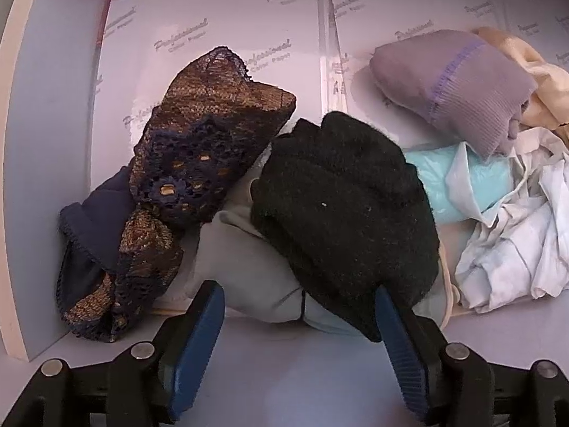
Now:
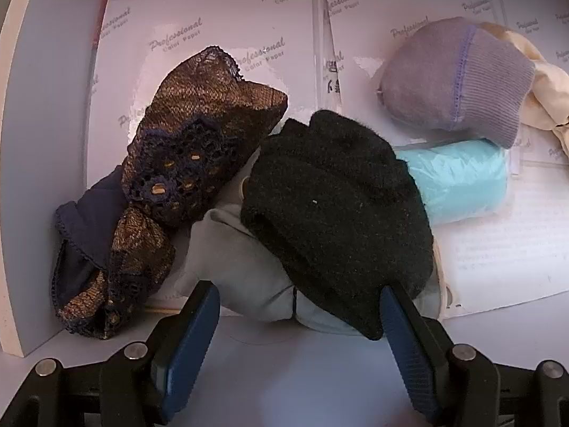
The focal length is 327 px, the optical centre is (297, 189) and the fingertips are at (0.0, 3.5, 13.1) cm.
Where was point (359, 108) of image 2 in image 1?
[366, 109]
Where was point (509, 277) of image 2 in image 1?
[512, 276]
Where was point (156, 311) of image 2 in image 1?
[162, 313]
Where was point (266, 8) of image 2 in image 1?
[272, 9]
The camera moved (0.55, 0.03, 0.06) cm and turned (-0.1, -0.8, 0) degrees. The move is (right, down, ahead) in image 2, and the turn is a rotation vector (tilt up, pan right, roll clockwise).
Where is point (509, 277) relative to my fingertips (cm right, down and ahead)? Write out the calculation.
In image 1: (512, 276)
Lens distortion: too large to triangulate
Estimated depth ≈ 15.5 cm
Right of the camera ≈ 12.3 cm
Down from the camera ≈ 5.1 cm
From the fingertips = (right, down, depth) − fingertips = (12.3, 5.1, 15.5) − (0.0, 3.5, 13.1) = (12.3, 1.6, 2.4) cm
If I closed now, would that point be between the fingertips? no
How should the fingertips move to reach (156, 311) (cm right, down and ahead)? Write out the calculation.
In image 1: (162, 313)
Lens distortion: too large to triangulate
Estimated depth ≈ 14.6 cm
Right of the camera ≈ -7.2 cm
Down from the camera ≈ 6.2 cm
From the fingertips = (right, down, depth) − fingertips = (-7.2, 6.2, 14.6) − (0.0, 3.5, 13.1) = (-7.2, 2.7, 1.5) cm
If I closed now, would that point be between the fingertips? no
